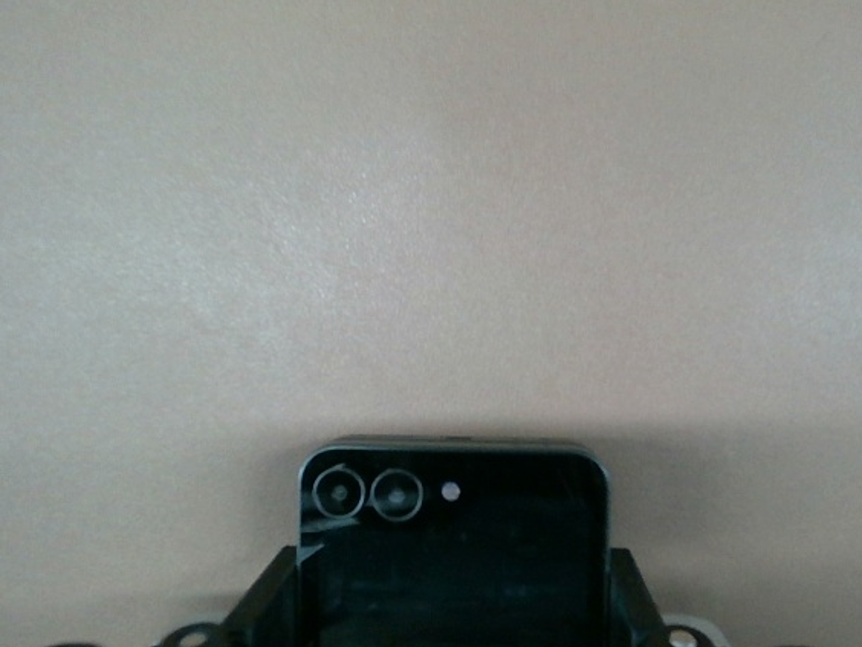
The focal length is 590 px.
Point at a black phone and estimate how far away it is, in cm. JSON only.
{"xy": [453, 554], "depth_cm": 13.1}
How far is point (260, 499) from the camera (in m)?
0.150
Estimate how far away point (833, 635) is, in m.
0.164
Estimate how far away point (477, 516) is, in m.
0.131
